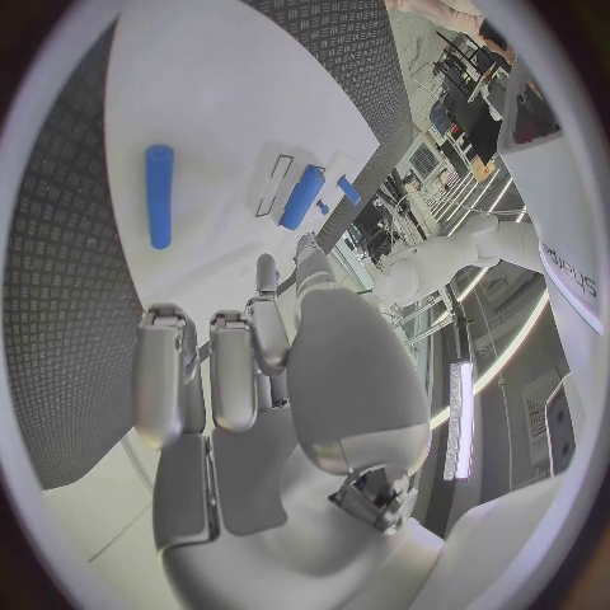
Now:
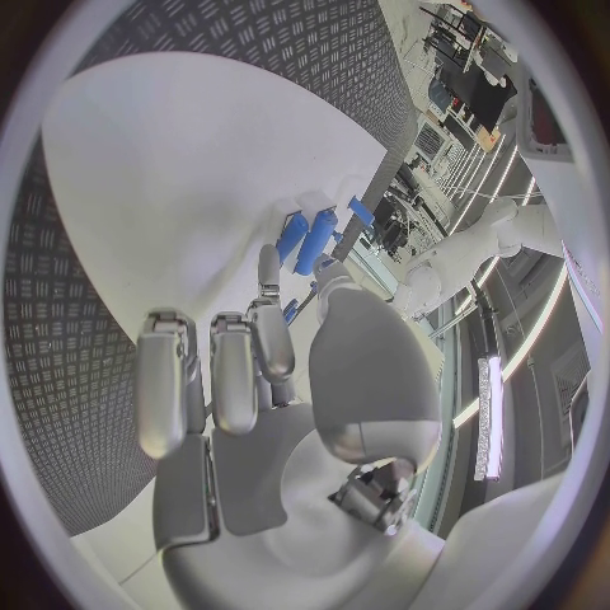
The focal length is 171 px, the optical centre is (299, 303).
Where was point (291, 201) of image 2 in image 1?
[285, 147]
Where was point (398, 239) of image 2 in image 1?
[382, 247]
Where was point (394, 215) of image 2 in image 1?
[381, 223]
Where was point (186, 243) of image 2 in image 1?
[193, 143]
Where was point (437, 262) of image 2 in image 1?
[417, 260]
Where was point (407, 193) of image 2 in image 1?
[395, 200]
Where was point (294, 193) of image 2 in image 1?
[289, 143]
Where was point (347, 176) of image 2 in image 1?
[338, 151]
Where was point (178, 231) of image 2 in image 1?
[191, 129]
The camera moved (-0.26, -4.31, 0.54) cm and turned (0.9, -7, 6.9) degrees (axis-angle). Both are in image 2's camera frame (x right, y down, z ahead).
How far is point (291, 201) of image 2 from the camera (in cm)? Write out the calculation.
Same point in image 1: (285, 147)
Lens distortion: too large to triangulate
Depth ≈ 13.2 cm
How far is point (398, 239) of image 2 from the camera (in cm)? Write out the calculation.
Same point in image 1: (382, 247)
Lens distortion: too large to triangulate
Depth ≈ 159.3 cm
